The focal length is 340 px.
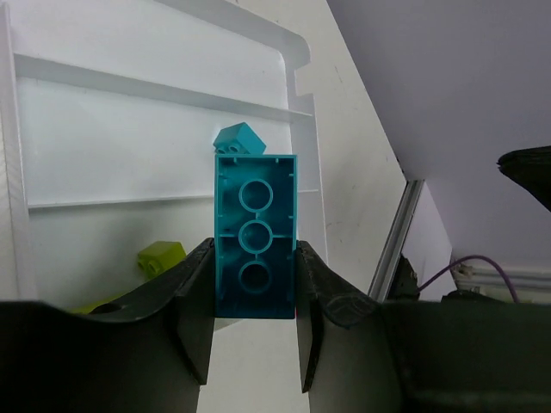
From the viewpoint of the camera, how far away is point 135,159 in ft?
0.812

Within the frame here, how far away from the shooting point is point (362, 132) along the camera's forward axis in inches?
19.98

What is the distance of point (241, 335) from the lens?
317mm

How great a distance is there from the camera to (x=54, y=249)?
8.14 inches

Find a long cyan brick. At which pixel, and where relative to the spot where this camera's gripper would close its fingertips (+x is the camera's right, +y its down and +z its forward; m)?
[255, 232], offset (0.000, -0.007, -0.011)

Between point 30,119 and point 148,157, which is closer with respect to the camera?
point 30,119

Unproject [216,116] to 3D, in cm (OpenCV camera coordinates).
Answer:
(-4.7, -8.4, 30.5)

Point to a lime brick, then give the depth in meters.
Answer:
(161,259), 0.227 meters

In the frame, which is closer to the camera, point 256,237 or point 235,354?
point 256,237

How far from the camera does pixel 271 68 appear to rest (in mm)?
362

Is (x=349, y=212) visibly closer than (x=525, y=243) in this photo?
Yes

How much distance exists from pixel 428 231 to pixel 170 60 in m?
0.602

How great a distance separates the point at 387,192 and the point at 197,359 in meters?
0.523

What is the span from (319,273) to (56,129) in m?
0.196

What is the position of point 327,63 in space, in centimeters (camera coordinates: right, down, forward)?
(7.8, -19.5, 44.7)

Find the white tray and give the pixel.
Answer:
[293, 45]

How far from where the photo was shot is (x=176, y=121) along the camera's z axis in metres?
0.274

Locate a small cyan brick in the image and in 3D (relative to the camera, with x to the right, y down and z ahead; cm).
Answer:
(239, 138), at (-2.4, -6.0, 28.3)

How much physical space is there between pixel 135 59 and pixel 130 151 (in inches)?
2.73

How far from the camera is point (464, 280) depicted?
2.590 feet

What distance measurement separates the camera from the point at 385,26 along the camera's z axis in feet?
1.641
